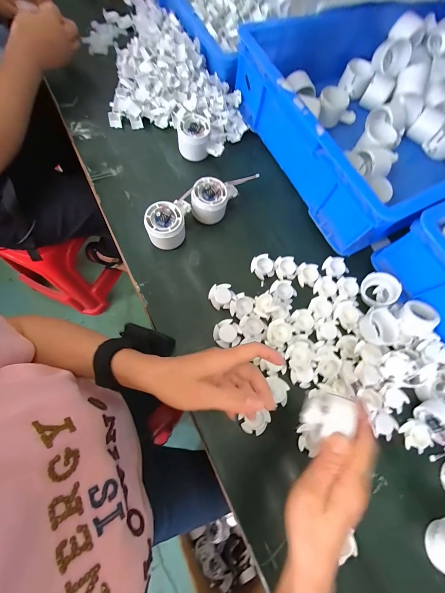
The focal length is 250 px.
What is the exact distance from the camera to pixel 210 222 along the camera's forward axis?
43.2cm

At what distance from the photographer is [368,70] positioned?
1.781 feet

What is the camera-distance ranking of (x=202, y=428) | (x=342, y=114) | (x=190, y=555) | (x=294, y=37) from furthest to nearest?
(x=190, y=555) > (x=342, y=114) > (x=294, y=37) > (x=202, y=428)

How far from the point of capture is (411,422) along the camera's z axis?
364mm

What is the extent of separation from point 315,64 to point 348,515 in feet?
2.499

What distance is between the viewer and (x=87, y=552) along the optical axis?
0.611 feet

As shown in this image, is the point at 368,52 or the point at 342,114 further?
the point at 368,52

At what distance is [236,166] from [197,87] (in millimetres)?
164

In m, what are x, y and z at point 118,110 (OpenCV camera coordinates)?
(-0.196, -0.349, 0.477)

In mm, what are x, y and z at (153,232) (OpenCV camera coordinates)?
(-101, -93, 371)

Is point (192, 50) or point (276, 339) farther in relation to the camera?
point (192, 50)

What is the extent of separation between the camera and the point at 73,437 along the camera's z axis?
208mm

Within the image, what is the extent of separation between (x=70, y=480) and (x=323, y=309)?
1.215 feet

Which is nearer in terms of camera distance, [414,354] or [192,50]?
[414,354]

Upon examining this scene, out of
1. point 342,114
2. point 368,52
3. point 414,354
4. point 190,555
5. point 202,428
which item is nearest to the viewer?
point 202,428

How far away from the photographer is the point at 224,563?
2.447 ft

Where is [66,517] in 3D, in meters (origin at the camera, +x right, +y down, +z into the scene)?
(-0.116, 0.163, 0.188)

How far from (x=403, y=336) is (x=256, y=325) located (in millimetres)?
227

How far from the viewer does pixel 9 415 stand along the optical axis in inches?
7.35

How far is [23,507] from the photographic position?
6.37 inches

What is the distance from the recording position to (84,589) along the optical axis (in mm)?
172

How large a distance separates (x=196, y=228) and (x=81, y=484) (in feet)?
1.208

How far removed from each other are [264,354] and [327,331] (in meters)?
0.170
